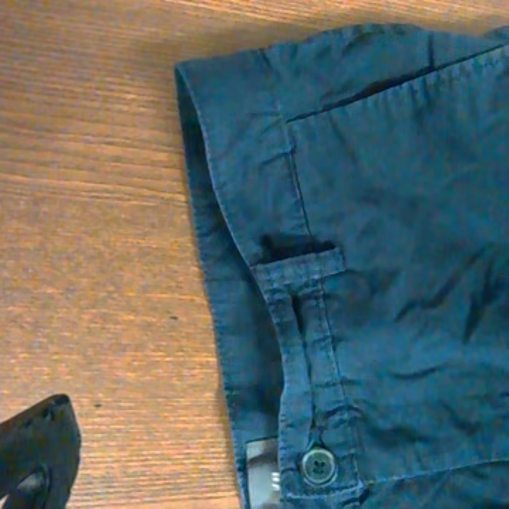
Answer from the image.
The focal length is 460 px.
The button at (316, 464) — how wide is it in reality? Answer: ~1.7 centimetres.
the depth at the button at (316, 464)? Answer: ~21.8 centimetres.
